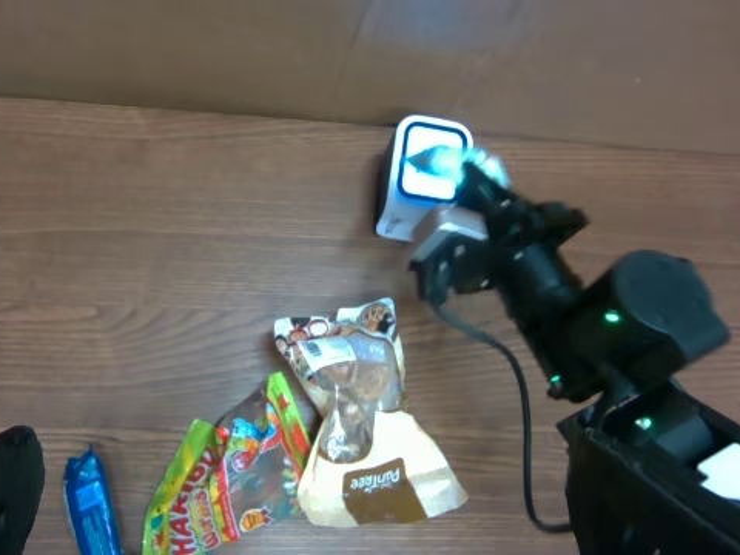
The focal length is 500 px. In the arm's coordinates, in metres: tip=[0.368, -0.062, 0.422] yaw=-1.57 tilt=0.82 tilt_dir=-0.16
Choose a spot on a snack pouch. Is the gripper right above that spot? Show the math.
Snack pouch: at (227, 491)
Where the gripper would land: (227, 458)
Gap right in the picture ≈ 0.002 m
Gap up in the picture ≈ -0.027 m
Picture right, in the arm's axes = (cos(yaw), sin(yaw)) = (cos(-1.57), sin(-1.57)) = (0.001, -1.000)
Picture up, in the arm's axes = (-sin(yaw), cos(yaw)) = (1.000, 0.001)
Move = gap right × picture right + gap up × picture up = 0.002 × (0.001, -1.000) + (-0.027) × (1.000, 0.001) = (-0.027, -0.002) m
New position = tip + move = (0.368, -0.062) + (-0.027, -0.002) = (0.341, -0.064) m
Length of the move = √((-0.027)² + (-0.002)²) = 0.027 m
Lined up (within 0.02 m)? 0.027 ≥ 0.02, so no
